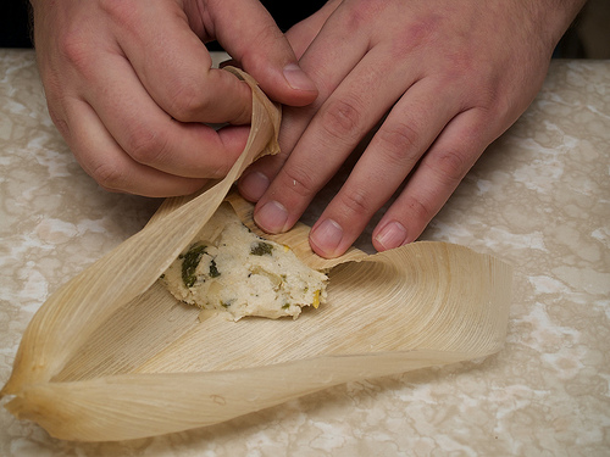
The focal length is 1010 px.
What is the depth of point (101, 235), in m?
0.503
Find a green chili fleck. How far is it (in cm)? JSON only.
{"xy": [192, 265], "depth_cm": 47.3}
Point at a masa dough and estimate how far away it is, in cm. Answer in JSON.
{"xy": [243, 273], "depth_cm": 47.1}
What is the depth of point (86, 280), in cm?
42.4
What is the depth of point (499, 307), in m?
0.474
